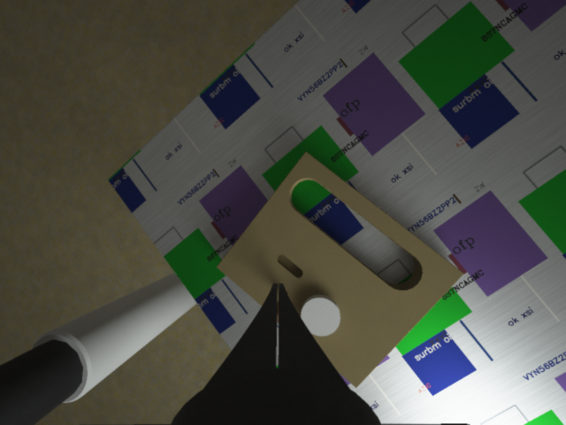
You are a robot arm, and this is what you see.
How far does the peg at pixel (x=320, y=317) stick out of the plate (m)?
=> ~0.008 m
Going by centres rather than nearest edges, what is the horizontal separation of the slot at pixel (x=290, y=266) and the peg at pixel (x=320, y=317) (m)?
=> ~0.056 m
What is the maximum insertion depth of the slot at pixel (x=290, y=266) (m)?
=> ~0.008 m
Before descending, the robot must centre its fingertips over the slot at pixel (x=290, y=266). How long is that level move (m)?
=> ~0.008 m
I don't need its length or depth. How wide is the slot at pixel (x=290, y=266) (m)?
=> ~0.010 m
